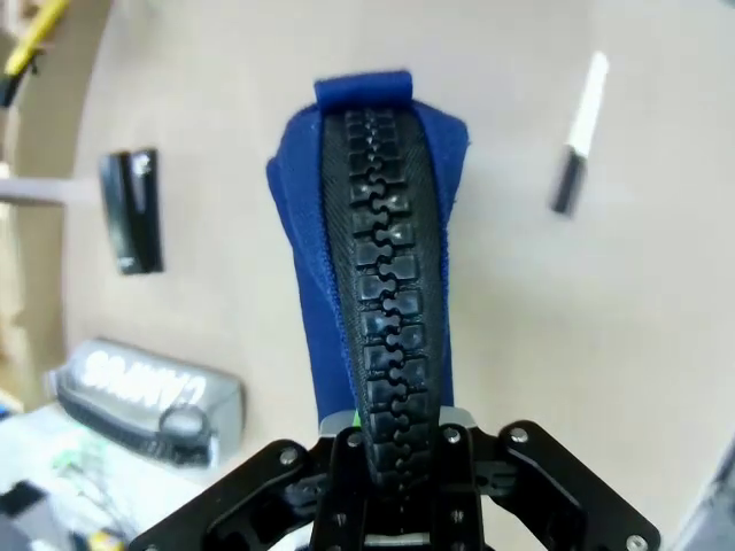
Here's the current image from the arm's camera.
| measured depth of the navy blue pouch at [370, 230] | 9.3 cm |
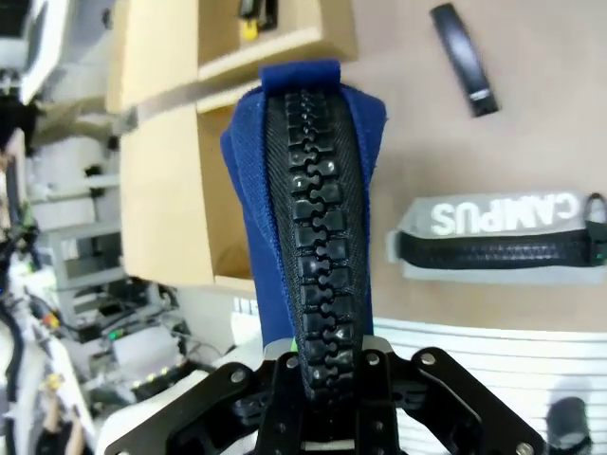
| measured depth of the navy pouch at [303, 217] | 9.1 cm |
